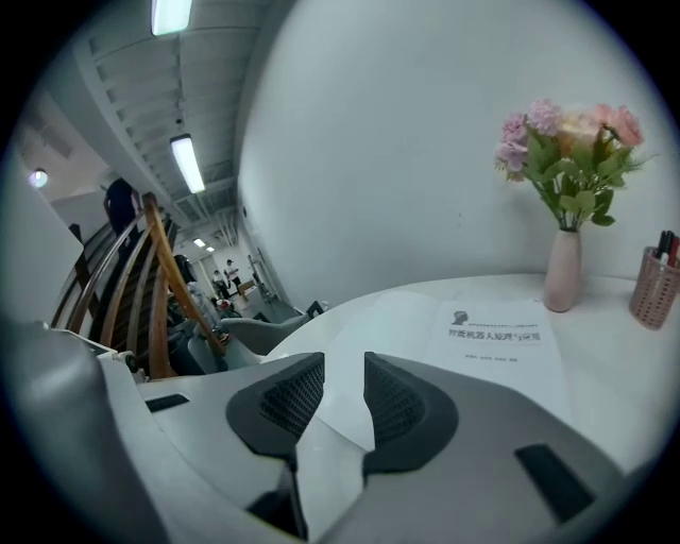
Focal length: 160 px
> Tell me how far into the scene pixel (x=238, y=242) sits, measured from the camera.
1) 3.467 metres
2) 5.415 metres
1
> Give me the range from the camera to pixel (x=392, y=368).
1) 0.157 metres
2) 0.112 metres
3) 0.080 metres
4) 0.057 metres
3
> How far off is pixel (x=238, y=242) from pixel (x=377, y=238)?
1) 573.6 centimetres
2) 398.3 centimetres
2
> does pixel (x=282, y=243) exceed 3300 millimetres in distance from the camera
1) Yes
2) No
2
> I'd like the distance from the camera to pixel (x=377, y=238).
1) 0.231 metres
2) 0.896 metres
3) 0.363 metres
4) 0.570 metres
4
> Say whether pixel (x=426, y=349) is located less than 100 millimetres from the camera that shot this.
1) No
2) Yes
1
